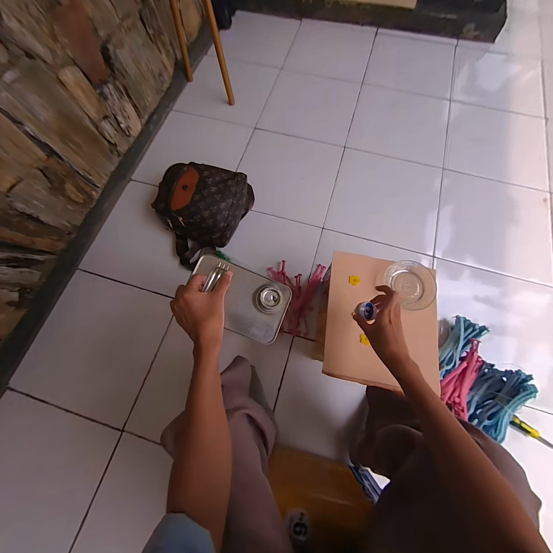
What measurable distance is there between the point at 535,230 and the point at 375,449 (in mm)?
930

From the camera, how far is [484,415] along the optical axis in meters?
0.61

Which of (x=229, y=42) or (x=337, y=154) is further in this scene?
(x=229, y=42)

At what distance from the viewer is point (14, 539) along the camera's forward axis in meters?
0.71

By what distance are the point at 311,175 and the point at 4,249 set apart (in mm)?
961

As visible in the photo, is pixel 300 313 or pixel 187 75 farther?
pixel 187 75

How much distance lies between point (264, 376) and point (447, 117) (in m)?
1.26

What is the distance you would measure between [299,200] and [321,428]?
756mm

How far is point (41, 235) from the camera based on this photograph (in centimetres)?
71.3

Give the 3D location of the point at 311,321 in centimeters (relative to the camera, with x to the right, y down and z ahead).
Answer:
(11.1, 14.2, 76.5)

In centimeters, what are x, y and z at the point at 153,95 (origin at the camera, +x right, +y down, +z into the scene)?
(-48.5, -71.5, 94.9)

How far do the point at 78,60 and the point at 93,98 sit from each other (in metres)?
0.09

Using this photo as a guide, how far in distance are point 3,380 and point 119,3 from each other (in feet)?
3.88

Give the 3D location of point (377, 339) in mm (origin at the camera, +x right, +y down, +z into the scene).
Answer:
(168, 104, 398)

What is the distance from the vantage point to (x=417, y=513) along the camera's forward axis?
0.32 m

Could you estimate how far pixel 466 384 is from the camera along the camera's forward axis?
644mm

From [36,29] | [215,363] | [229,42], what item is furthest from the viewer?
[229,42]

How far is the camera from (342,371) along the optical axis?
486 mm

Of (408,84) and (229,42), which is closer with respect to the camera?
(408,84)

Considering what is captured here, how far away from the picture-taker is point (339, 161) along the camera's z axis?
0.92 meters

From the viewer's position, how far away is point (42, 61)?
24.20 inches

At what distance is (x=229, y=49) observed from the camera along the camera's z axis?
1299 millimetres

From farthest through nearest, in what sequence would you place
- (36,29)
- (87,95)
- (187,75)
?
(187,75) > (87,95) > (36,29)
